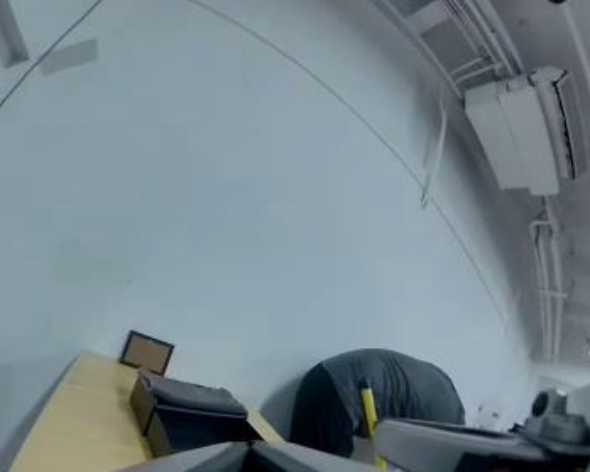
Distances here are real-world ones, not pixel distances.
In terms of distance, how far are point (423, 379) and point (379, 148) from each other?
3.667ft

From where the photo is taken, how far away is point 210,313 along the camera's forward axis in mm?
783

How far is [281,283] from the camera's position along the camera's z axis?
0.951m

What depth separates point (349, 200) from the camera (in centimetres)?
120.1

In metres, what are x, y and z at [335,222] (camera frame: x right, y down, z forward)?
(0.174, -0.060, 1.139)

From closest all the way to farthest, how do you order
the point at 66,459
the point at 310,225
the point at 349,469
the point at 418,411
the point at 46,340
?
the point at 349,469 < the point at 66,459 < the point at 46,340 < the point at 418,411 < the point at 310,225

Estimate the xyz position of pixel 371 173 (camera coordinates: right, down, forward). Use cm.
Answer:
(37.6, -31.6, 131.6)

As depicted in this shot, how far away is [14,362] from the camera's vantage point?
40.4cm

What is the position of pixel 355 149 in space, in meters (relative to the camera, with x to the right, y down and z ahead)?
(0.293, -0.418, 1.275)

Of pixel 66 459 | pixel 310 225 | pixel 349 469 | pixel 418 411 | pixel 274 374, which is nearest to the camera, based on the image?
pixel 349 469

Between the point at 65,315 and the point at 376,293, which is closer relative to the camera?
the point at 65,315

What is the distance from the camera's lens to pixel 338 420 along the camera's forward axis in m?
0.668

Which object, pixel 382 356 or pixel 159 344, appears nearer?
pixel 159 344

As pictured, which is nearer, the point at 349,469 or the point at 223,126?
the point at 349,469

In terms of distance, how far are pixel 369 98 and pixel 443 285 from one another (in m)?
1.236

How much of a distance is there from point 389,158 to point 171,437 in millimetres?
1536

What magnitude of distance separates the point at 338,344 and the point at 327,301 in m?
0.213

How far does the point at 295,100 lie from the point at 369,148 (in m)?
0.447

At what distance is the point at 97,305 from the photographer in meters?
0.590

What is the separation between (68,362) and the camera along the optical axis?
502mm

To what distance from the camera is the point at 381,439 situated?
0.133 metres

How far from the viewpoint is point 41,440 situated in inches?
6.43

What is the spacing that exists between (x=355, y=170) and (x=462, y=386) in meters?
2.157
